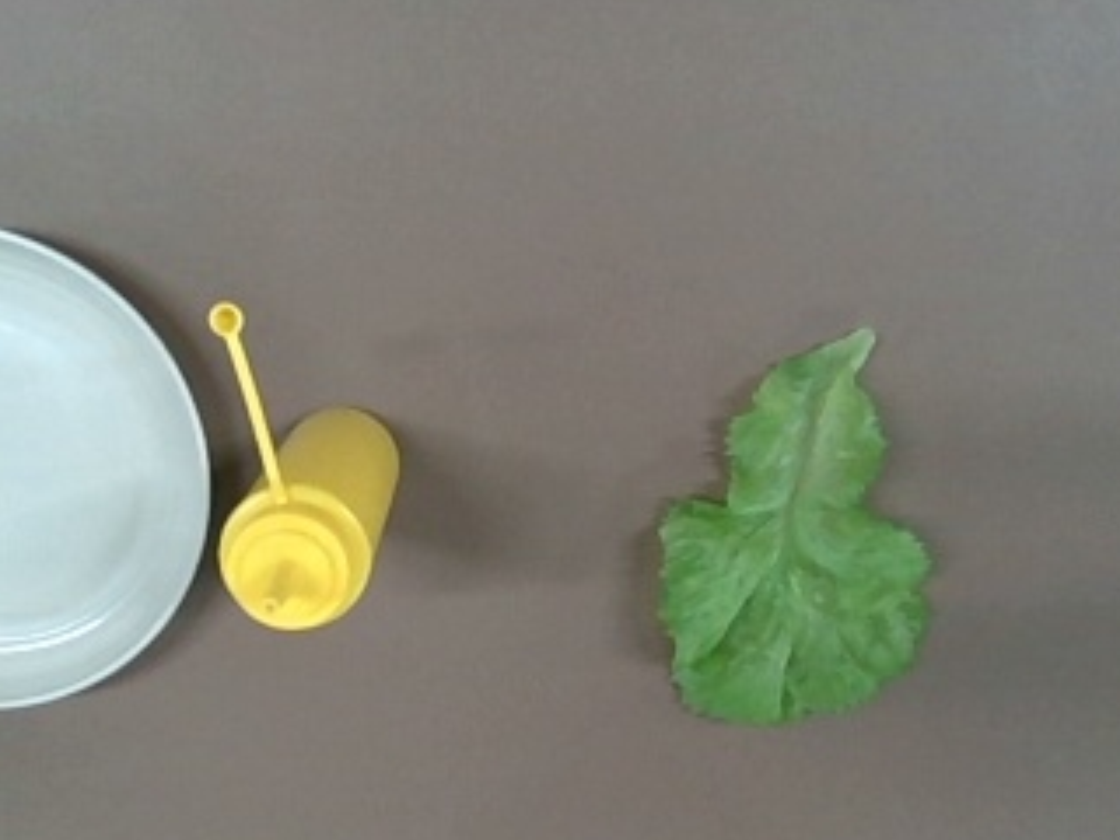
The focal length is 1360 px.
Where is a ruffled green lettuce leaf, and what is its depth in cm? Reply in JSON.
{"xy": [789, 547], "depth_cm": 55.4}
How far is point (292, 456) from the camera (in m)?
0.468
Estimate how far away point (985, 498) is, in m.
0.567
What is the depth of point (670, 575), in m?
0.556
